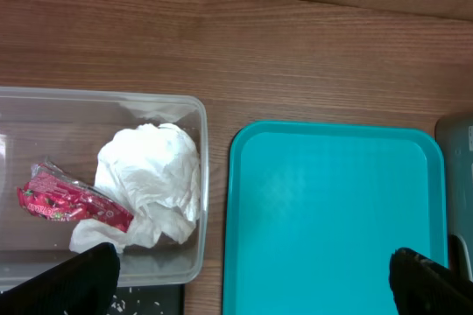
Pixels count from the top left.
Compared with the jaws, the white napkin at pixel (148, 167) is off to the left.
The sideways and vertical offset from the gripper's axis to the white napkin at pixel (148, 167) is 13.1 cm left and 9.0 cm down.
